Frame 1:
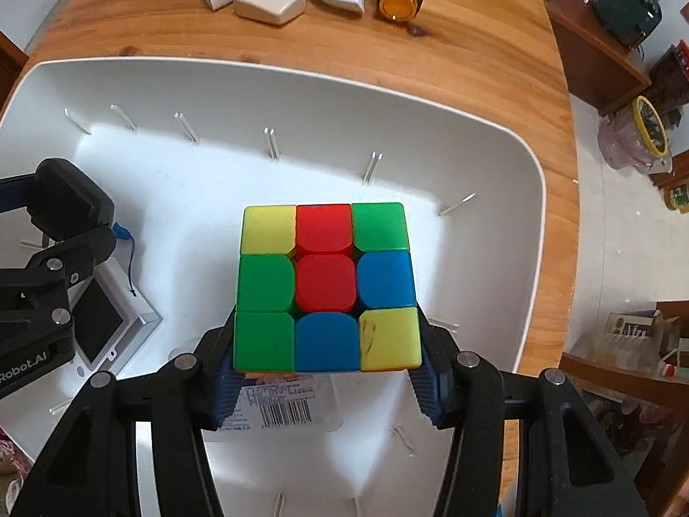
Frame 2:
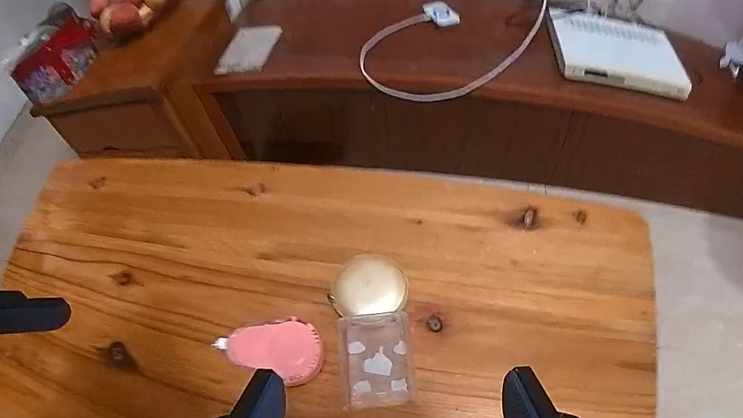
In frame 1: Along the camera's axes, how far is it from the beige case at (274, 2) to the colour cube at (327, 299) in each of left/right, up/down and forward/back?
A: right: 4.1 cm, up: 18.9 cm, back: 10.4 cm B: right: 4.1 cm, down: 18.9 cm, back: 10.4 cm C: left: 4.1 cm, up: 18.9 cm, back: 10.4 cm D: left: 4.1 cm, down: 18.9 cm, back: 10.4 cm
B
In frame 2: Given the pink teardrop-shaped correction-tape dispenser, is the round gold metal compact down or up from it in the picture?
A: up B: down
A
